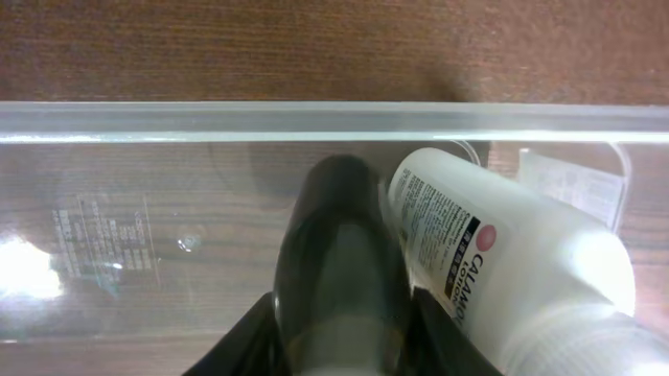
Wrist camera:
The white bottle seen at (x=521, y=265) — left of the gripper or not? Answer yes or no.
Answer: No
